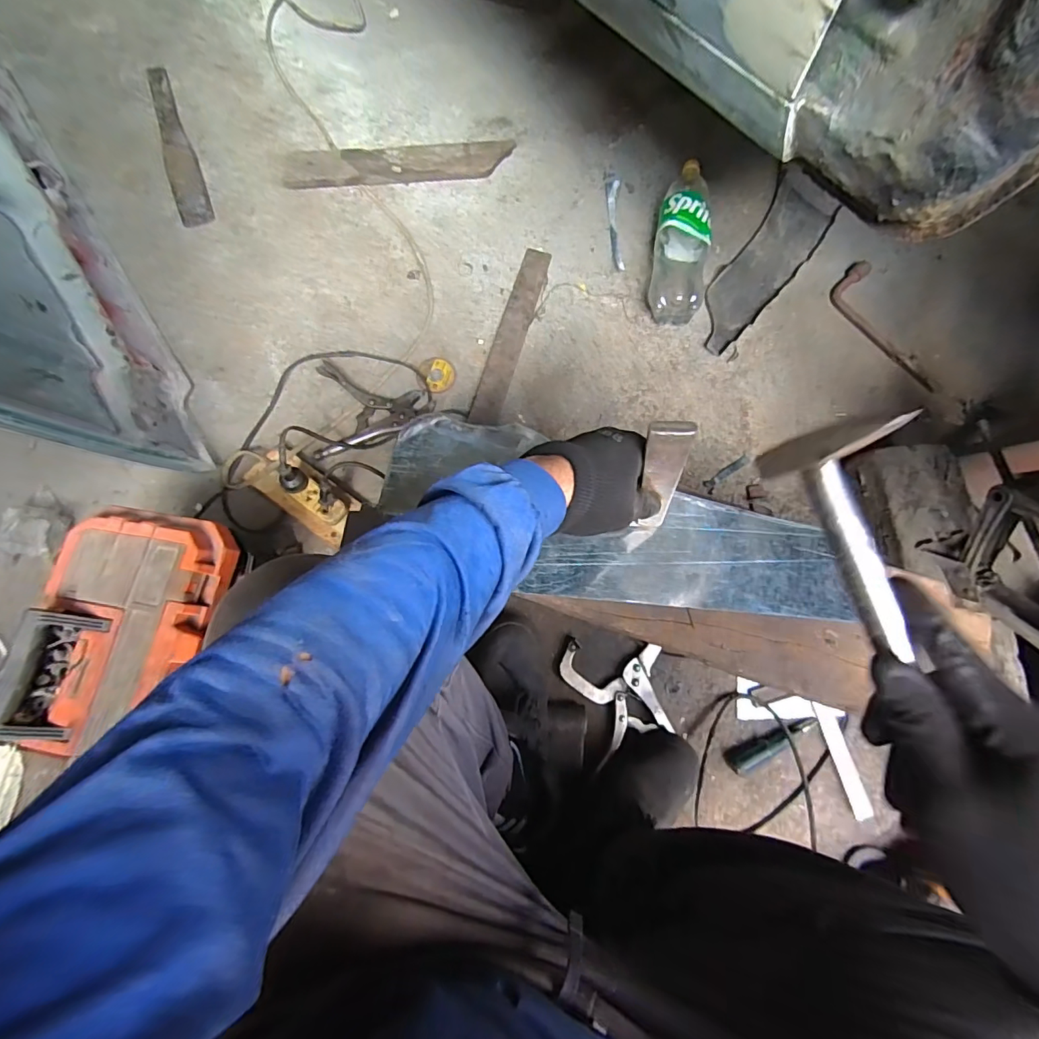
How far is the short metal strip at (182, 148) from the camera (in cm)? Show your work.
Endpoints: (151, 67), (200, 226)
Real span ≈ 32.6 cm
Span in the image = sqrt((200 - 151)^2 + (226 - 67)^2) = 166 px
Focal length ≈ 480 px
Distance from the camera = focal length * real span / span in the image = 480 * 32.6 / 166 = 94.3 cm
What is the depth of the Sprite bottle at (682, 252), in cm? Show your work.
Endpoints: (695, 159), (671, 326)
Real span ≈ 31.1 cm
Span in the image = sqrt((695 - 671)^2 + (326 - 159)^2) = 169 px
Distance from the camera = focal length * real span / span in the image = 480 * 31.1 / 169 = 88.3 cm
